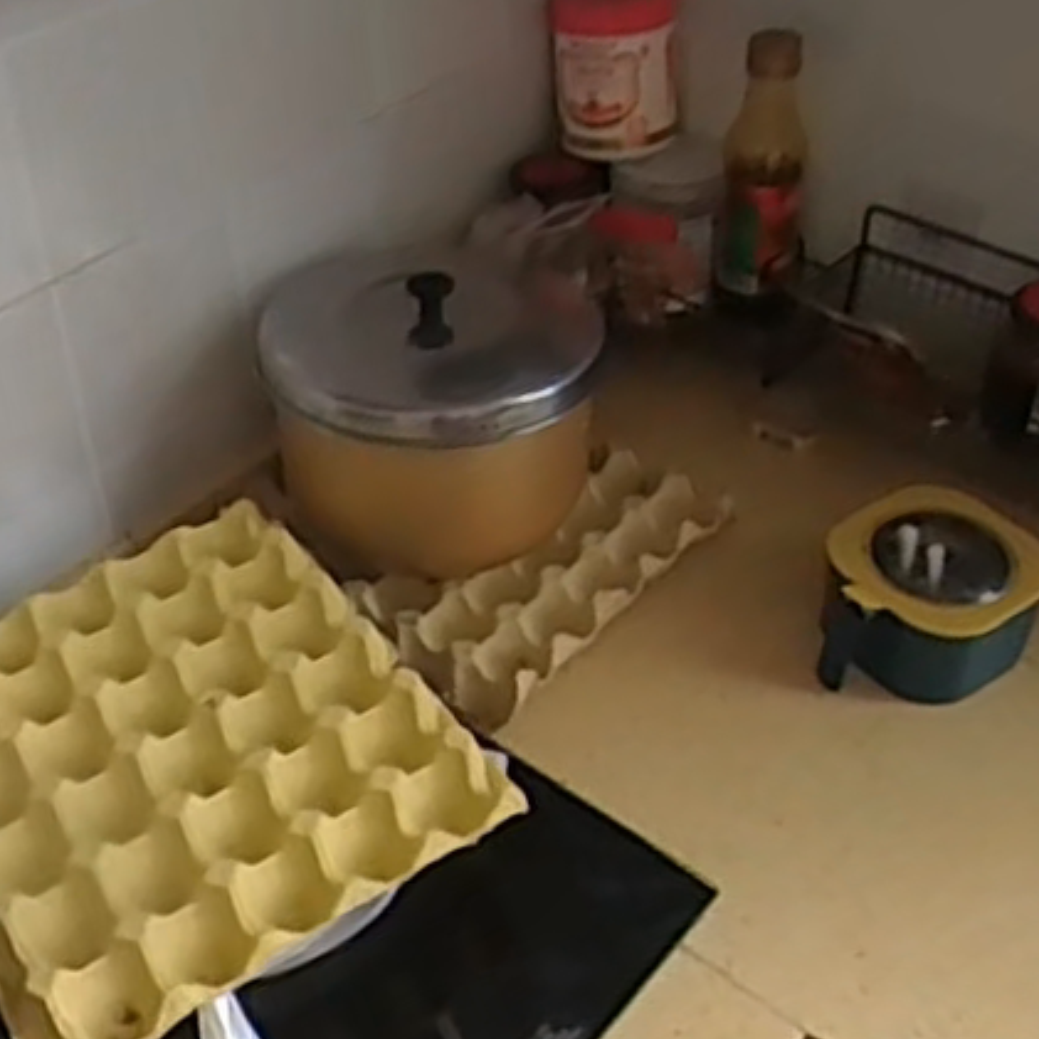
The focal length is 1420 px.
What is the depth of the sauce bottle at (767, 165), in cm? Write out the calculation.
Edge pixels: (775, 29), (755, 299)
Physical size ≈ 19.8 cm
Size in pixels = √((775 - 755)² + (299 - 29)²) = 271 px
Distance from the camera = focal length · physical size / size in pixels = 1420 · 19.8 / 271 = 103.7 cm
